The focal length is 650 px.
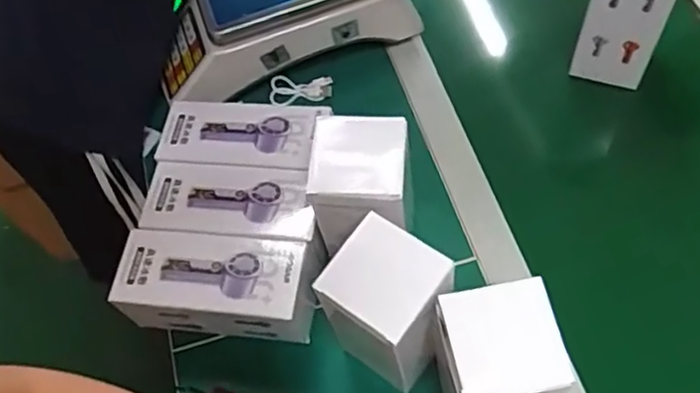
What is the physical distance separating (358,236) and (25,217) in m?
1.05

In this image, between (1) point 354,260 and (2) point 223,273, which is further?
(2) point 223,273

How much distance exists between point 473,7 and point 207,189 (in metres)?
1.40

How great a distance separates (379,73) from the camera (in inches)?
29.56

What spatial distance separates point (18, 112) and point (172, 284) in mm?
374

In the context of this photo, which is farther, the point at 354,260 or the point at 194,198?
the point at 194,198

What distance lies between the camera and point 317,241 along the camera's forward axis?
572 millimetres

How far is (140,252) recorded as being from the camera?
22.61 inches

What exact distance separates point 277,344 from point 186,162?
0.628ft

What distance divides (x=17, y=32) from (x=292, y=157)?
0.35 metres

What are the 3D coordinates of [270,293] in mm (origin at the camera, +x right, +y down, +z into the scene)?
(-67, 81, 545)

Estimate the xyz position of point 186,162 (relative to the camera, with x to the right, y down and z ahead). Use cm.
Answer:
(-15.6, -3.2, 61.7)

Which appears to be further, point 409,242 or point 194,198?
point 194,198

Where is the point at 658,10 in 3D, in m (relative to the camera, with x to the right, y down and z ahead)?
(0.281, -0.170, 0.593)

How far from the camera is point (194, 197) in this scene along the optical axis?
598 millimetres

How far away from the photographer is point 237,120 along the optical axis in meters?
0.63

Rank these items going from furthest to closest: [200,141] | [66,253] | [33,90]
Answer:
[66,253] > [33,90] > [200,141]

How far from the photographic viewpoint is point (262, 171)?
0.60 metres

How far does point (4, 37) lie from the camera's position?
70.9cm

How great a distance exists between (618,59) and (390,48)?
0.800 ft

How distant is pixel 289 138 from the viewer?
0.61m

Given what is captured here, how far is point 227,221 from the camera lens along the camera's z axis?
585mm

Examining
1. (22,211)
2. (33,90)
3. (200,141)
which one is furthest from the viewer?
(22,211)
